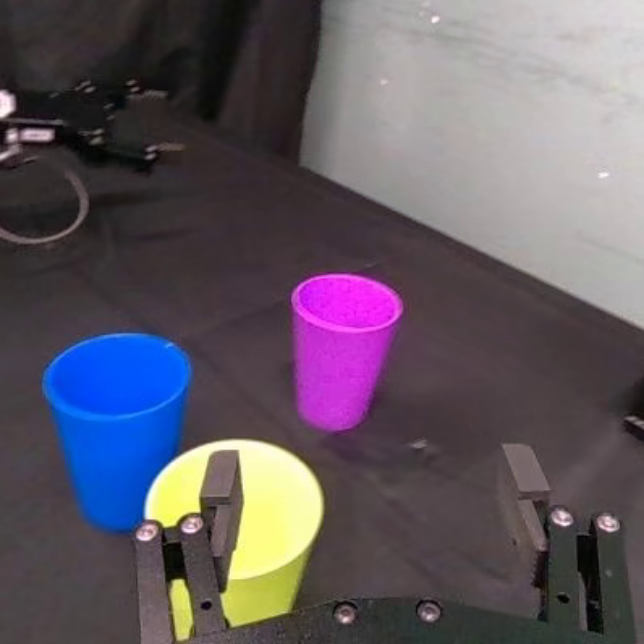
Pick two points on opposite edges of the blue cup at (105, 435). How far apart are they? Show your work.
True size: about 5.7 cm
Opposite edges: (60, 449), (184, 412)
Apparent size = sqrt((184 - 60)^2 + (449 - 412)^2) = 129 px
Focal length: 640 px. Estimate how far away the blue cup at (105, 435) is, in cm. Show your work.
Distance = focal length * true size / apparent size = 640 * 5.7 / 129 = 28.3 cm
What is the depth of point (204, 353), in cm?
45.1
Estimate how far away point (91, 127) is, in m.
0.503
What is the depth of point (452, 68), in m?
0.946
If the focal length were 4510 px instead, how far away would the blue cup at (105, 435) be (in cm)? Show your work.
Distance = focal length * true size / apparent size = 4510 * 5.7 / 129 = 199.3 cm
